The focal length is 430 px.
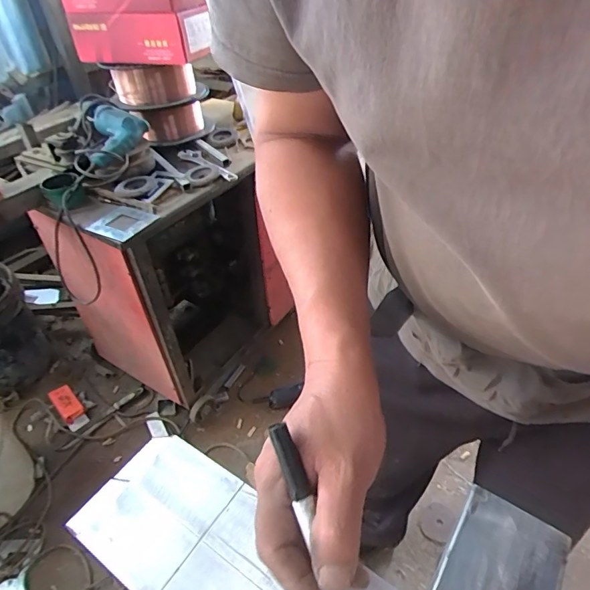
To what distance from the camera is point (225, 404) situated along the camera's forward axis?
145.7 cm

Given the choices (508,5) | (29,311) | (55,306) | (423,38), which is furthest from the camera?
(55,306)

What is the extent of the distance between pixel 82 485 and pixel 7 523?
0.652 feet

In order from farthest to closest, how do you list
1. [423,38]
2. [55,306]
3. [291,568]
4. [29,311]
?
1. [55,306]
2. [29,311]
3. [291,568]
4. [423,38]

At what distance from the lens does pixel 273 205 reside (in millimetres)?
361

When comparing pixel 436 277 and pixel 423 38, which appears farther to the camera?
pixel 436 277

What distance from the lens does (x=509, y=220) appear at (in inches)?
9.26

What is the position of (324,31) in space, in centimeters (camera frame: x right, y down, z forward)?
(1.6, -14.1, 23.0)

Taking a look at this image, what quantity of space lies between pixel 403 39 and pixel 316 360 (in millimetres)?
192

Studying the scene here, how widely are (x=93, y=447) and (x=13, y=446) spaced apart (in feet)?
0.868

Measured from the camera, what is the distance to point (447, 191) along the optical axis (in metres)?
0.248

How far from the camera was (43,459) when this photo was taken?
1317 mm

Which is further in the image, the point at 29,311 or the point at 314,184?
the point at 29,311

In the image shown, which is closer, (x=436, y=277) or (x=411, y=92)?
(x=411, y=92)

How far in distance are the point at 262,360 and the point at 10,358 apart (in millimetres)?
882

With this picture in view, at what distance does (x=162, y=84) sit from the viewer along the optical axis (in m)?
1.222

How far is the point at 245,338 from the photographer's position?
1.613 metres

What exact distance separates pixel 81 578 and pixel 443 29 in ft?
4.482

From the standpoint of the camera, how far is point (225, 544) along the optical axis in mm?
313

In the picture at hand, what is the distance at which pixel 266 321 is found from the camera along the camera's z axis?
64.45 inches

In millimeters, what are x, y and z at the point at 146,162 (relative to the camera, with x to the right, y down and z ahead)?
(-388, -346, 1127)

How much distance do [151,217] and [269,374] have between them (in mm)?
851

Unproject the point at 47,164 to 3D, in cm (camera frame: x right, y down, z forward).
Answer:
(-65.3, -34.3, 113.5)
